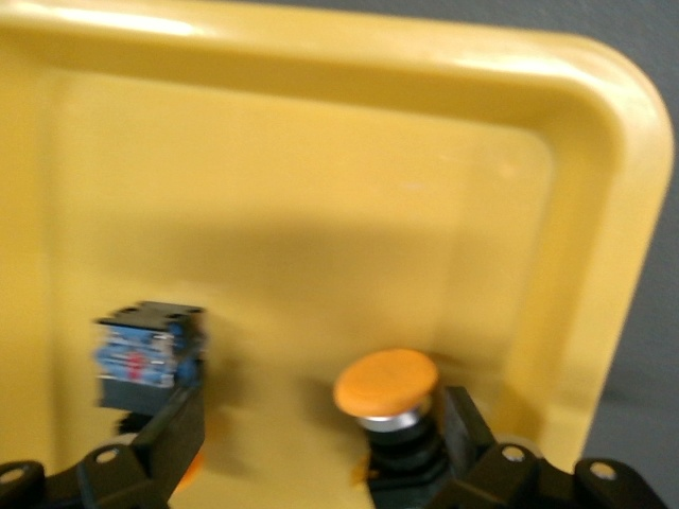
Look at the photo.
How wide does the yellow-orange cap at [387, 382] measure? -> Just about 3.8 cm.
Roughly how far is the yellow tray at [354, 185] from the yellow-orange cap at [387, 382] in the actual scene? -> 7.7 cm or so.
